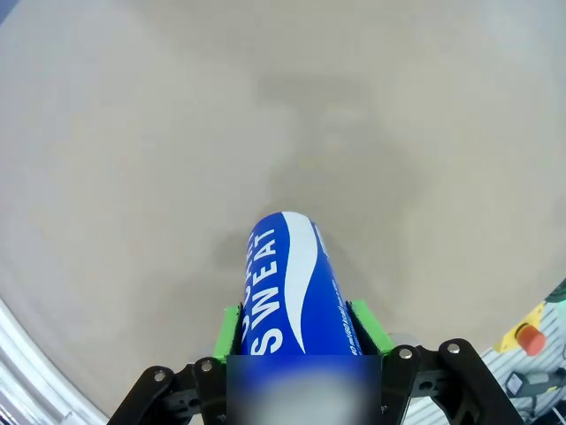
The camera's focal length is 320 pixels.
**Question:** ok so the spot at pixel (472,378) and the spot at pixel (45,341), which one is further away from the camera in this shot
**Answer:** the spot at pixel (45,341)

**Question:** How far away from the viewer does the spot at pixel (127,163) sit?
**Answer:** 228 millimetres

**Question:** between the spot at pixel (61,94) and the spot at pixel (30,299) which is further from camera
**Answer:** the spot at pixel (30,299)

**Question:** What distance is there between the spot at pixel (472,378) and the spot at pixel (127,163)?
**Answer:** 256 millimetres

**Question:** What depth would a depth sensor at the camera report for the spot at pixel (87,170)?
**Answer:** 228 millimetres

